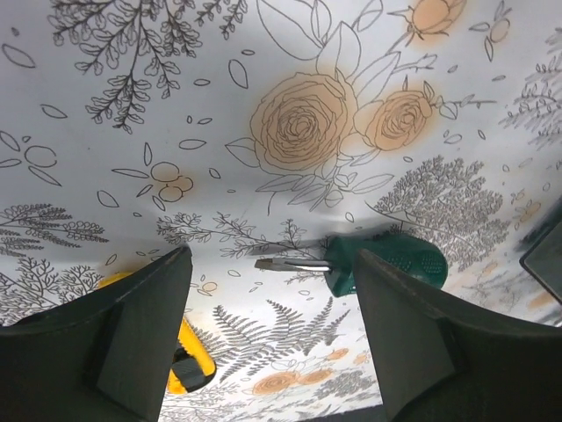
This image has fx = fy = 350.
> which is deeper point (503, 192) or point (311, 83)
Point (503, 192)
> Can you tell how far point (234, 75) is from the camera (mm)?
104 millimeters
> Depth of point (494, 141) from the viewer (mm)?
159 millimeters
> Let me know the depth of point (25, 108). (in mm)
93 millimeters
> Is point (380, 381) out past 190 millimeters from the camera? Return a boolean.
False
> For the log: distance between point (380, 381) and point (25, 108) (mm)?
134 millimeters
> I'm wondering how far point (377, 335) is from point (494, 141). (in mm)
110 millimeters
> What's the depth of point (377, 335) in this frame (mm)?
116 millimeters
